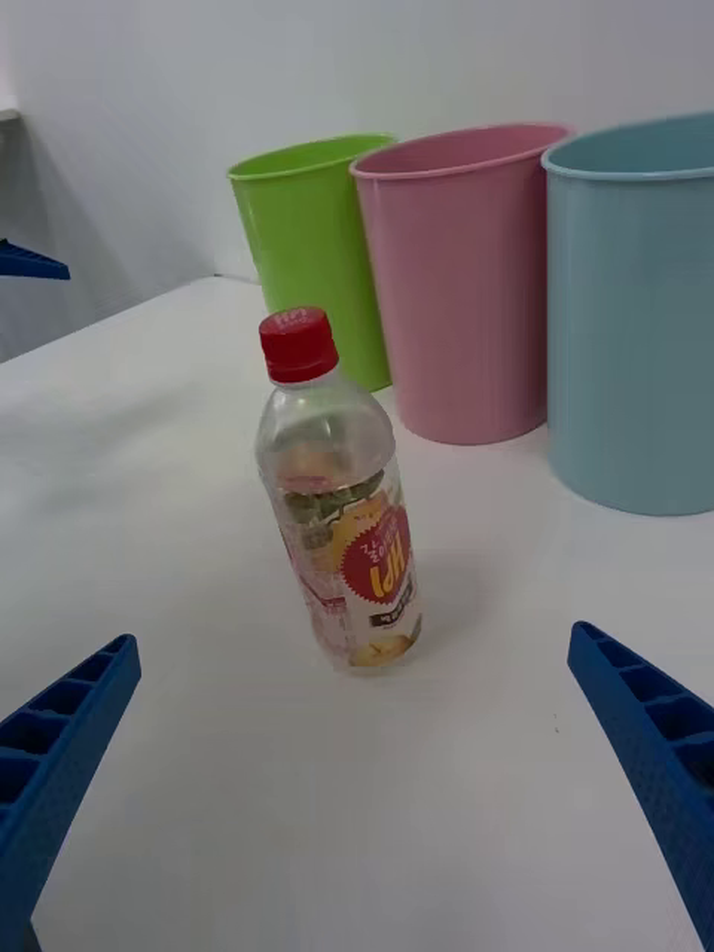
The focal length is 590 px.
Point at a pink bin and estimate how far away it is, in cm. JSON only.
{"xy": [461, 275], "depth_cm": 41.6}
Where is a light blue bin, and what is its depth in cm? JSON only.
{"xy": [637, 305], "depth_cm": 32.7}
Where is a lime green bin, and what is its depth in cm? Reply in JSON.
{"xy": [314, 238], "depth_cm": 50.5}
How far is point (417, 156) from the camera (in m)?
0.496
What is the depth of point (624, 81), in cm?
48.3
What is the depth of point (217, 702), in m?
0.347
